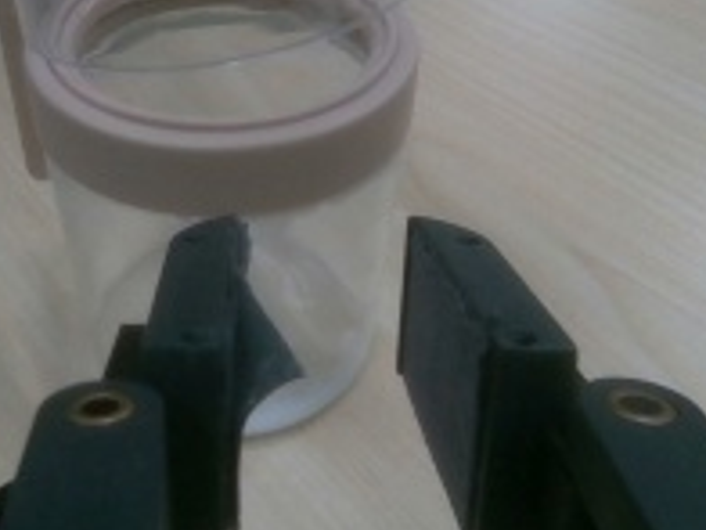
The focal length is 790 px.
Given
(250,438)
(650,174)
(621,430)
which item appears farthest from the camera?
(650,174)

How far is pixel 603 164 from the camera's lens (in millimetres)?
285

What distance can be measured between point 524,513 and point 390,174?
0.295 ft

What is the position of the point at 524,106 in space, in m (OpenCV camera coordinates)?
(0.064, -0.061, 0.306)

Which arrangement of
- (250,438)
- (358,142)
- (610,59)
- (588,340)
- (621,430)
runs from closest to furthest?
(621,430) < (358,142) < (250,438) < (588,340) < (610,59)

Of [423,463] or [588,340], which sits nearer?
[423,463]

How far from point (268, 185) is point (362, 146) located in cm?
1.8

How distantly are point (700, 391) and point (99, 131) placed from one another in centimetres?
17.1

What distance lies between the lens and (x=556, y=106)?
308mm

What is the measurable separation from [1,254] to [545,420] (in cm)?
19.9

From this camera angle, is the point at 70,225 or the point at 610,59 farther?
the point at 610,59

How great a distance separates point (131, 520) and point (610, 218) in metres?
0.239

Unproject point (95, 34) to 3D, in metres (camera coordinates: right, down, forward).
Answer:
(-0.053, -0.047, 0.153)

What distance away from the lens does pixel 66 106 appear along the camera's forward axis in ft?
0.432

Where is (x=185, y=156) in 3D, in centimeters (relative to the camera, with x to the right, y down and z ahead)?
(-2.8, -1.8, 12.8)

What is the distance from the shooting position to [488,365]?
0.074 m

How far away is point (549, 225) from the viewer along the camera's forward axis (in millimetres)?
261

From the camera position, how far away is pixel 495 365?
0.074 meters

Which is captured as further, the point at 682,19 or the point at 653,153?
the point at 682,19

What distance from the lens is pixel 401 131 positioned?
15.0 centimetres

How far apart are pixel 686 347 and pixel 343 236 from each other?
12.2 cm

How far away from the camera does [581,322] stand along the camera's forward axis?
23.3 centimetres

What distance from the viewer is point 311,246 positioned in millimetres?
153
